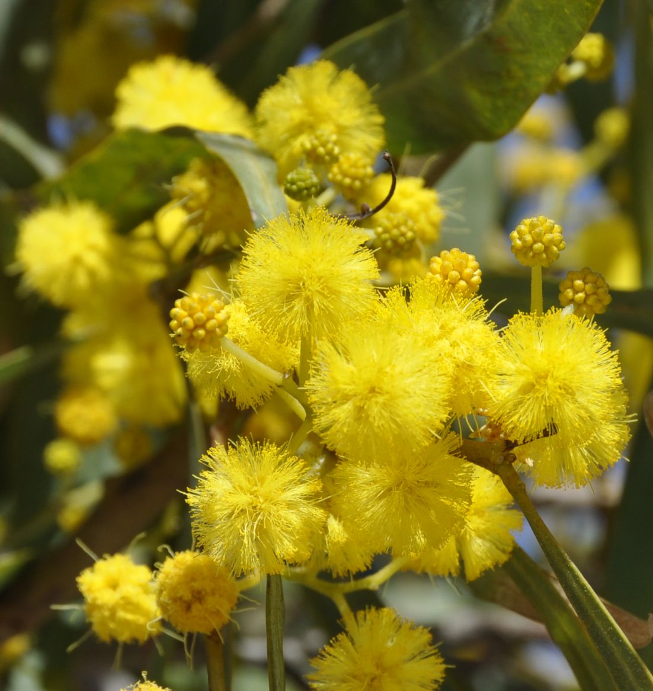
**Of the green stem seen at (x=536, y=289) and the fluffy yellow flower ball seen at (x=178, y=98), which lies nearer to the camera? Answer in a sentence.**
Comparing the green stem seen at (x=536, y=289) with the fluffy yellow flower ball seen at (x=178, y=98), the nearer to the camera is the green stem.

